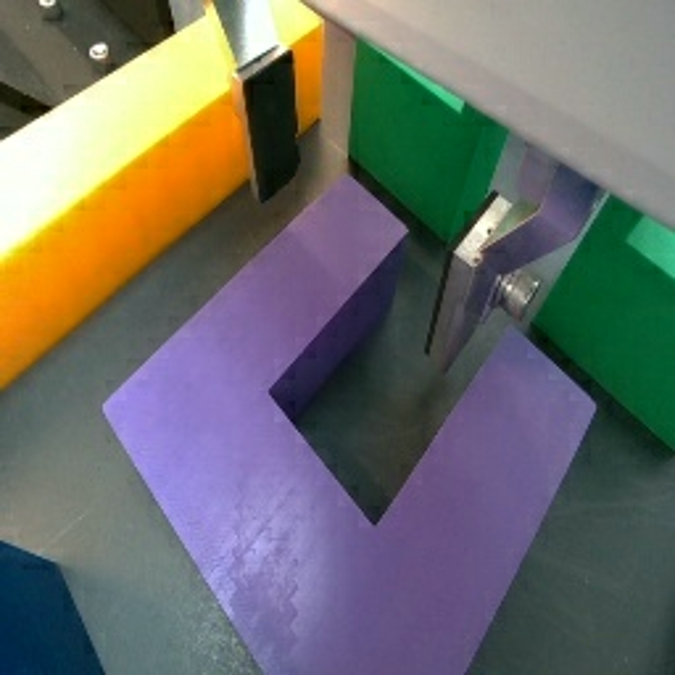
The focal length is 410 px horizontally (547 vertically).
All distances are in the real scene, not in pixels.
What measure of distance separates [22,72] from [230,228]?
0.369 ft

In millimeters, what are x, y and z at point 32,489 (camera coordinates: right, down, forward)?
(-96, 37, 132)

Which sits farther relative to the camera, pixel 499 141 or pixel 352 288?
pixel 499 141

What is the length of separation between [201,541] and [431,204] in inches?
5.19

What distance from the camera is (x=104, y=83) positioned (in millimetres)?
156

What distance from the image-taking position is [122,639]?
11.6 centimetres

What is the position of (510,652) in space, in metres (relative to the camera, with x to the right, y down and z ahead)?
(0.052, 0.069, 0.119)

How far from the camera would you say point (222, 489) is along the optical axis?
105mm

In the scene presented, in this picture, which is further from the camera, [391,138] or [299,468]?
[391,138]

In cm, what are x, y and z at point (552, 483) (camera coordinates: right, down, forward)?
(5.9, 2.9, 10.9)

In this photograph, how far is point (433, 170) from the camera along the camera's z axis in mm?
164

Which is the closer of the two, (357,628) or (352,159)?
(357,628)

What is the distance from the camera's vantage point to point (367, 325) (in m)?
0.156

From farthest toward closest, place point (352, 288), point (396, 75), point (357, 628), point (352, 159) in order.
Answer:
point (352, 159) → point (396, 75) → point (352, 288) → point (357, 628)

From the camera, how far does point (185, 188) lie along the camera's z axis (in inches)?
6.47

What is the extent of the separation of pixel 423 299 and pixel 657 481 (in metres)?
0.094

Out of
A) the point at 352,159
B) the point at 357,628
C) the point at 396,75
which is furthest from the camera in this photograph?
the point at 352,159

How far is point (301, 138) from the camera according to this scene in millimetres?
203

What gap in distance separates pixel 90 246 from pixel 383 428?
0.114 m

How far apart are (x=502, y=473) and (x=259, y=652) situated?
69 millimetres

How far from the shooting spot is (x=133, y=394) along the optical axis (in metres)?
0.114

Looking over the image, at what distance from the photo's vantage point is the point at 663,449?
146 mm

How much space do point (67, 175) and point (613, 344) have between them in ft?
0.628
